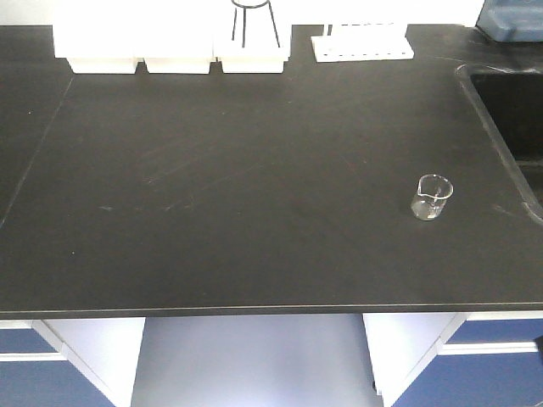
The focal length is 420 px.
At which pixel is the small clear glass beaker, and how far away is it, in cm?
(424, 209), 66.4 cm
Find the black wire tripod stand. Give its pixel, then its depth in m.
(243, 17), 1.004 m
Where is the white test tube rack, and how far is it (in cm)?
(349, 41), 93.9 cm
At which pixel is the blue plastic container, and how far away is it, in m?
(502, 20), 0.958 m
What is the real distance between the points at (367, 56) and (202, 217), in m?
0.566
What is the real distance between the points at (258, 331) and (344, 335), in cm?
27.3
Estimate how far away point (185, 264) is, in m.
0.598
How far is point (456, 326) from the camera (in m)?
0.691
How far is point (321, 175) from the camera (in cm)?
71.0
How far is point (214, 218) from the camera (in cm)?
65.3
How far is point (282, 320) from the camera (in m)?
1.347
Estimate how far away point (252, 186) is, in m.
0.695
